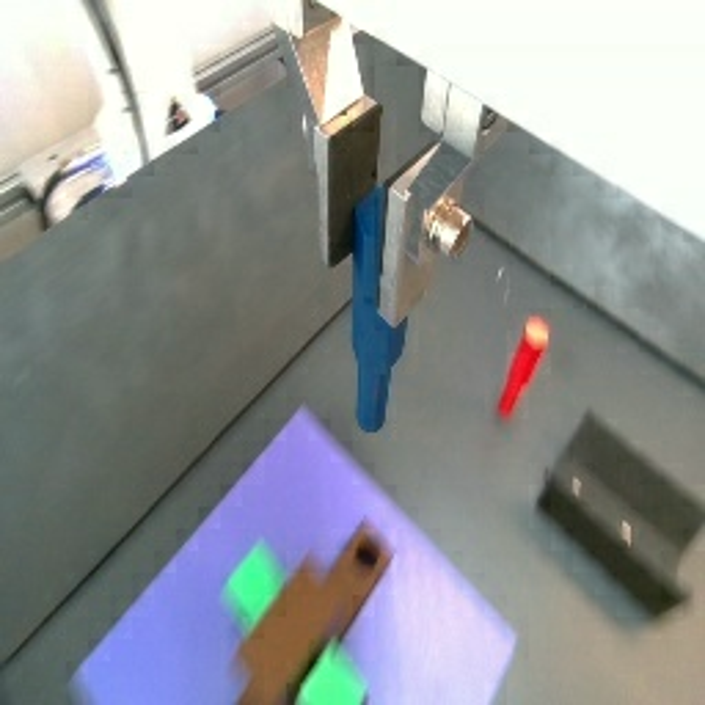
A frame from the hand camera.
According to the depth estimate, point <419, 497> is 43 centimeters from the camera.
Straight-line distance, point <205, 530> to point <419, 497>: 20 centimeters.
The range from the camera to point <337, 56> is 12 centimeters.
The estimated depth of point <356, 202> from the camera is 14 centimeters.
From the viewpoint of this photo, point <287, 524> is 36 centimeters away.
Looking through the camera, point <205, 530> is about 36 centimeters away.
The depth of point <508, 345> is 52 centimeters.
